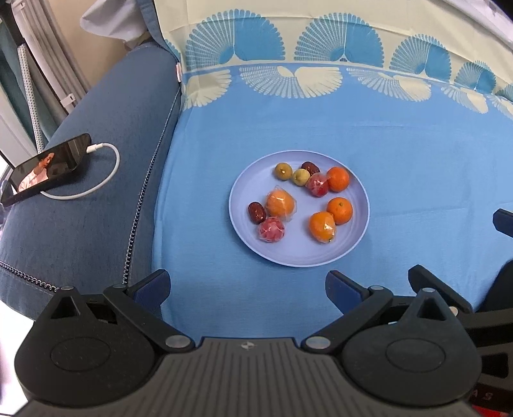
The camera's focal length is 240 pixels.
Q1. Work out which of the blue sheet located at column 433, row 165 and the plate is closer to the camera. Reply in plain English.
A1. That would be the plate.

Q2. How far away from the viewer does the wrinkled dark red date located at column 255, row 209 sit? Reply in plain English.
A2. It's 13.2 inches away.

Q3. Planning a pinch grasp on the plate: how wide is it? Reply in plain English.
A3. Maybe 8.0 inches.

